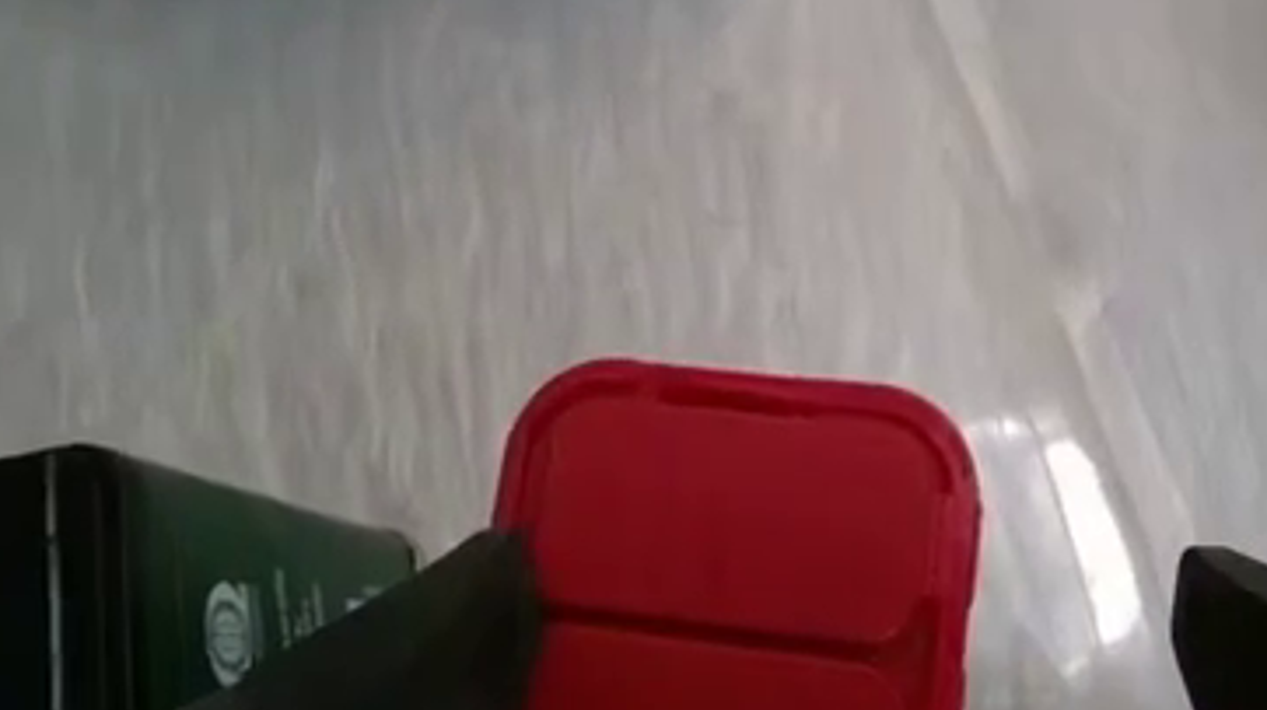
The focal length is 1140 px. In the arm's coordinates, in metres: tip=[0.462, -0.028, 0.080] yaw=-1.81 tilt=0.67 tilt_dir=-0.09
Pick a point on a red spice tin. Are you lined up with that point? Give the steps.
Red spice tin: at (736, 631)
Where the gripper would land, going straight down: (864, 587)
Offset right in the image ≈ -0.011 m
Offset up in the image ≈ -0.004 m
Image right, in the arm's axes = (cos(yaw), sin(yaw)) = (cos(-1.81), sin(-1.81)) = (-0.237, -0.972)
Image up, in the arm's axes = (-sin(yaw), cos(yaw)) = (0.972, -0.237)
Move = offset right × image right + offset up × image up = -0.011 × (-0.237, -0.972) + (-0.004) × (0.972, -0.237) = (-0.001, 0.012) m
Goal = tip + move = (0.462, -0.028) + (-0.001, 0.012) = (0.461, -0.016) m
Distance to move = √((-0.001)² + 0.012²) = 0.012 m
Lined up (within 0.02 m)? 0.012 < 0.02, so yes
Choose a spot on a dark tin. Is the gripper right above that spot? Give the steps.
Dark tin: at (75, 631)
Where the gripper would land, going straight down: (864, 587)
Offset right in the image ≈ -0.078 m
Offset up in the image ≈ -0.004 m
Image right, in the arm's axes = (cos(yaw), sin(yaw)) = (cos(-1.81), sin(-1.81)) = (-0.237, -0.972)
Image up, in the arm's axes = (-sin(yaw), cos(yaw)) = (0.972, -0.237)
Move = offset right × image right + offset up × image up = -0.078 × (-0.237, -0.972) + (-0.004) × (0.972, -0.237) = (0.015, 0.077) m
Goal = tip + move = (0.462, -0.028) + (0.015, 0.077) = (0.477, 0.049) m
Distance to move = √(0.015² + 0.077²) = 0.078 m
Lined up (within 0.02 m)? 0.078 ≥ 0.02, so no
